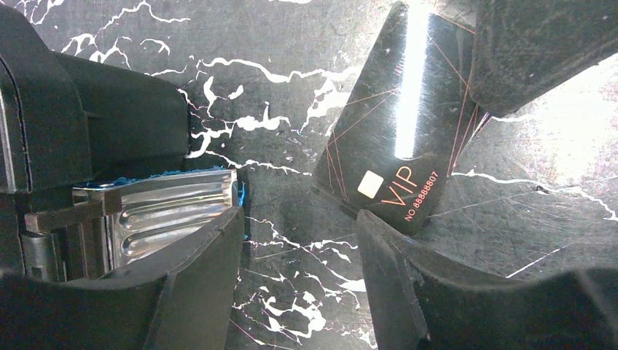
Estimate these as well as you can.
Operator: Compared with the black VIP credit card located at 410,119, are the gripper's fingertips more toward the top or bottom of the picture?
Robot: bottom
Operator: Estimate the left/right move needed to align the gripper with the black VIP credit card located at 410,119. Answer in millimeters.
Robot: right: 49 mm
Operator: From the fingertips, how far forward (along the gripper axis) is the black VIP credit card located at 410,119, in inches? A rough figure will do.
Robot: around 1 in
